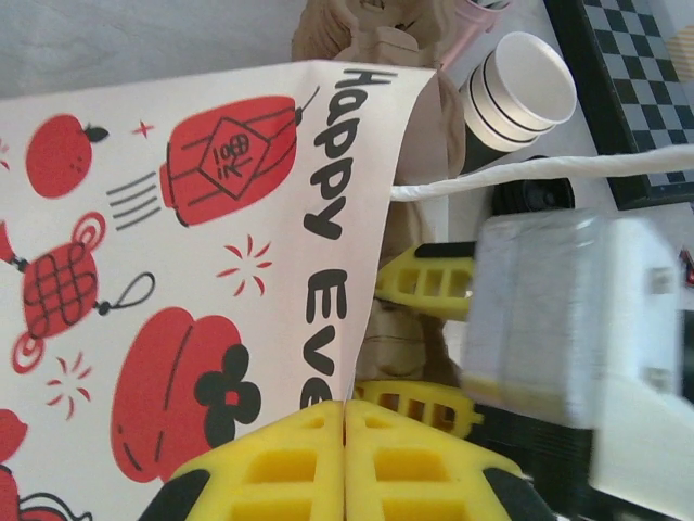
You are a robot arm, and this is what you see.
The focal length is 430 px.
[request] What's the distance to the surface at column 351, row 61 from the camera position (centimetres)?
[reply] 29.8 cm
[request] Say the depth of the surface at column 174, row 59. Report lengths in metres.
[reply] 0.397 m
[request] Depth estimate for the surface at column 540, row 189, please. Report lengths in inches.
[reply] 19.1 in
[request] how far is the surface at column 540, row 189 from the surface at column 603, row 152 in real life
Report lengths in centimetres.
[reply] 18.7 cm
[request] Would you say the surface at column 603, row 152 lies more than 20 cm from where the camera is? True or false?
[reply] true
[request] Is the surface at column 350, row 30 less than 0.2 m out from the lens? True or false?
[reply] false
